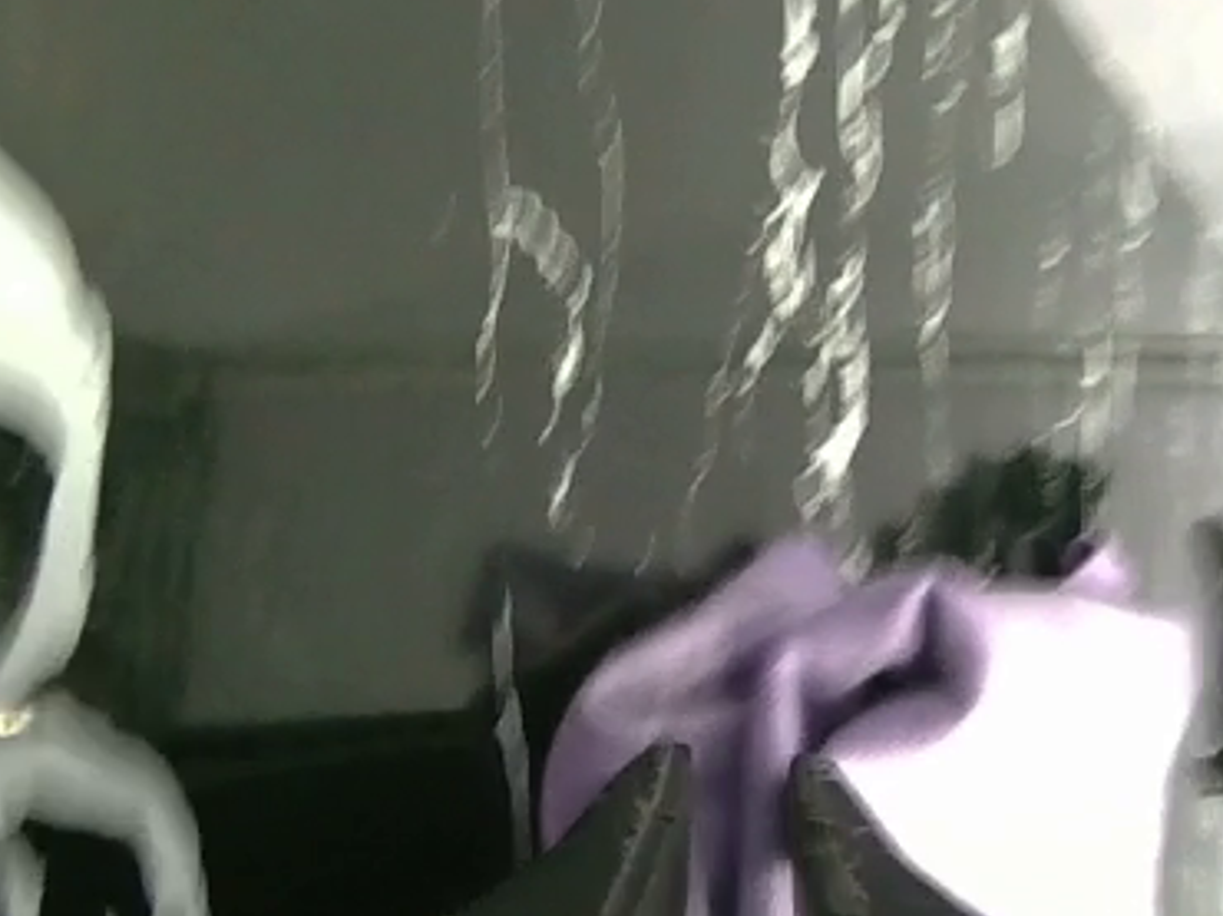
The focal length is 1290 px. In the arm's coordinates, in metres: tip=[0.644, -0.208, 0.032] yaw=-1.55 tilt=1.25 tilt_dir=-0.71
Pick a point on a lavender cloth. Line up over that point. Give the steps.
Lavender cloth: pixel (788, 656)
Going straight down, the gripper lands at: (728, 787)
Gap right in the picture ≈ 0.000 m
Gap up in the picture ≈ 0.016 m
Picture right, in the arm's axes = (cos(yaw), sin(yaw)) = (cos(-1.55), sin(-1.55)) = (0.021, -1.000)
Picture up, in the arm's axes = (-sin(yaw), cos(yaw)) = (1.000, 0.021)
Move = gap right × picture right + gap up × picture up = 0.000 × (0.021, -1.000) + 0.016 × (1.000, 0.021) = (0.016, 0.000) m
Target = tip + move = (0.644, -0.208) + (0.016, 0.000) = (0.660, -0.208) m
Distance to move = √(0.016² + 0.000²) = 0.016 m
Lined up to begin with (within 0.02 m)? 0.016 < 0.02, so yes
